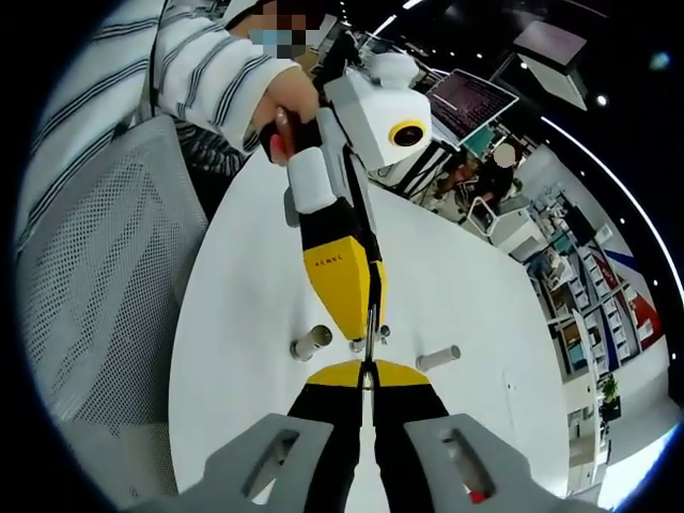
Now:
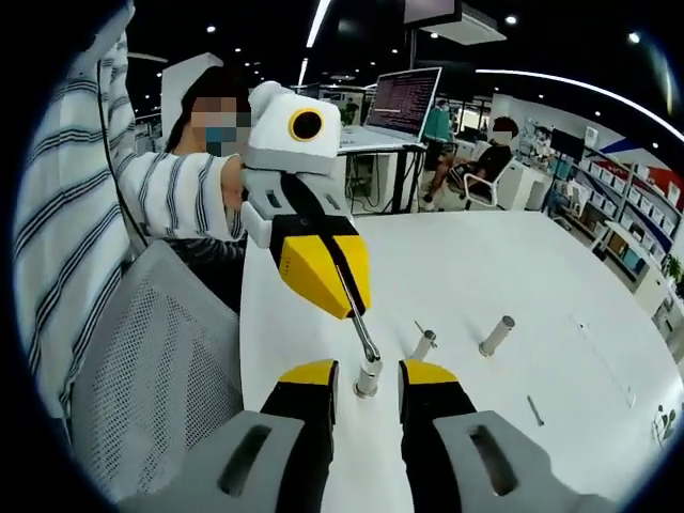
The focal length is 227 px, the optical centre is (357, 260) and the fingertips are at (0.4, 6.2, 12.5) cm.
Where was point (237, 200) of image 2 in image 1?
[272, 115]
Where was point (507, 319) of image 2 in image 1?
[455, 349]
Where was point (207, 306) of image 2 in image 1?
[183, 203]
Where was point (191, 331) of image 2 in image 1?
[156, 222]
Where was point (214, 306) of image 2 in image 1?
[190, 205]
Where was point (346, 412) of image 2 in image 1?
[275, 366]
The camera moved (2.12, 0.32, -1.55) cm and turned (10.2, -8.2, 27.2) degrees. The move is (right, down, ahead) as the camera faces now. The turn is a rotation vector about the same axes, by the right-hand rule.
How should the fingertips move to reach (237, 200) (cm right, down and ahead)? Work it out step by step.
Match in image 1: (272, 115)
Lens distortion: too large to triangulate
Depth ~ 19.7 cm
Right of the camera ~ -12.0 cm
Down from the camera ~ -6.0 cm
From the fingertips = (right, down, depth) - fingertips = (-12.0, -6.0, 19.7) - (0.4, 6.2, 12.5) = (-12.4, -12.2, 7.2) cm
Would the fingertips close on that exact spot? no
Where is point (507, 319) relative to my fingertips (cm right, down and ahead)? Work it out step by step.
Match in image 1: (455, 349)
Lens distortion: too large to triangulate
Depth ~ 22.7 cm
Right of the camera ~ 18.2 cm
Down from the camera ~ 7.1 cm
From the fingertips = (right, down, depth) - fingertips = (18.2, 7.1, 22.7) - (0.4, 6.2, 12.5) = (17.8, 0.9, 10.2) cm
Would the fingertips close on that exact spot? no
